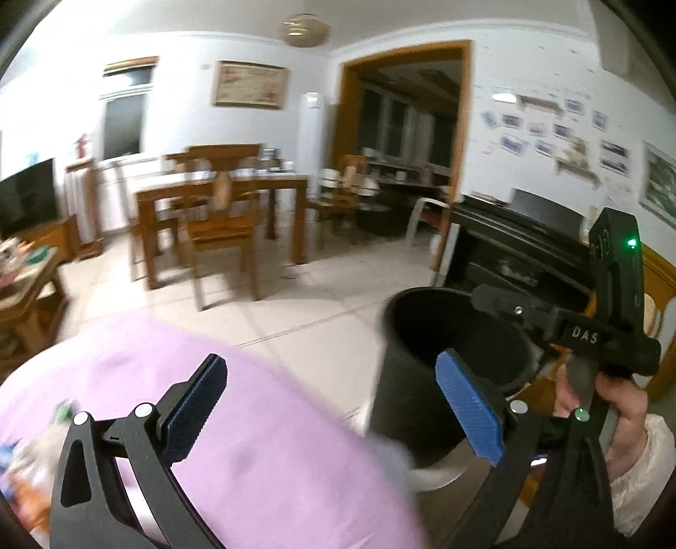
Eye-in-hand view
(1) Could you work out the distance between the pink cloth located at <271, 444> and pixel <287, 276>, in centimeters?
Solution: 203.6 cm
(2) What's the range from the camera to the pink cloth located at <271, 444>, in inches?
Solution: 7.9 in
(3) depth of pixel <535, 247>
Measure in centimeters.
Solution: 124.5 cm
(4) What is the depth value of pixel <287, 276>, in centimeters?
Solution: 220.0 cm
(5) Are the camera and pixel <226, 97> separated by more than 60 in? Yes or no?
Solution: yes
